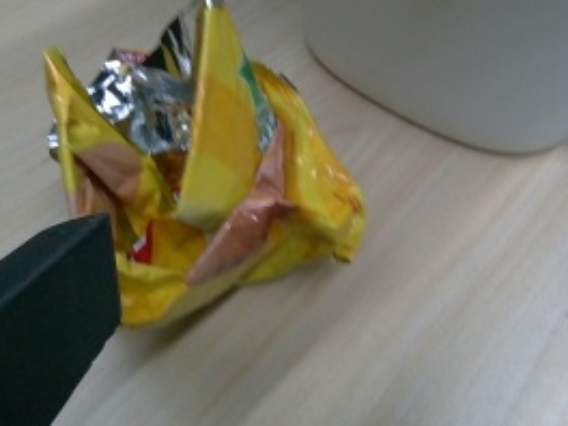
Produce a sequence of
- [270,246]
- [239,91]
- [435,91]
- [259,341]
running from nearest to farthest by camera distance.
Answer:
[239,91] → [270,246] → [259,341] → [435,91]

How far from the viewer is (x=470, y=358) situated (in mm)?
184

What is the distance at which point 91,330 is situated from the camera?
0.079 m

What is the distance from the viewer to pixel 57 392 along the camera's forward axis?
7.1cm

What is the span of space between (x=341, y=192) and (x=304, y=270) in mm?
46

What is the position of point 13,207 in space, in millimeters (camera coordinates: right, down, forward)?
(-131, -3, 231)

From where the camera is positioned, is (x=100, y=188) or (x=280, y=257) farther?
(x=280, y=257)

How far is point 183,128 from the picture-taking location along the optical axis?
161 millimetres

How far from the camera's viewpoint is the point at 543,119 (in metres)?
0.214

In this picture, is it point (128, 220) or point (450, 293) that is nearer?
point (128, 220)

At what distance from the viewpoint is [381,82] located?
24.7 centimetres

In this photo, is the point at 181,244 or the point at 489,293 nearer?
the point at 181,244

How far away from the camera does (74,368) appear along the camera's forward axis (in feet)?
0.244

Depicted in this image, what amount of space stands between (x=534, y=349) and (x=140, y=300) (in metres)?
0.153

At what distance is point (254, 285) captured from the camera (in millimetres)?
205

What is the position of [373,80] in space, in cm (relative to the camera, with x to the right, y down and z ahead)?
(4.9, -7.2, 25.0)

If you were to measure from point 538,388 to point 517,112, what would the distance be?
12.1 centimetres

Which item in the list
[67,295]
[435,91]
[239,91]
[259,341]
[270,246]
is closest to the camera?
[67,295]

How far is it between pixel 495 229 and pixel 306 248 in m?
0.098

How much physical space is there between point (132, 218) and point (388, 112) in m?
0.160

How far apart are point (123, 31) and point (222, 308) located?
0.684 feet

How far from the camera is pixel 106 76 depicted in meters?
0.198

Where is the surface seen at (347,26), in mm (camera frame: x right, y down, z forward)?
(33, -98, 240)
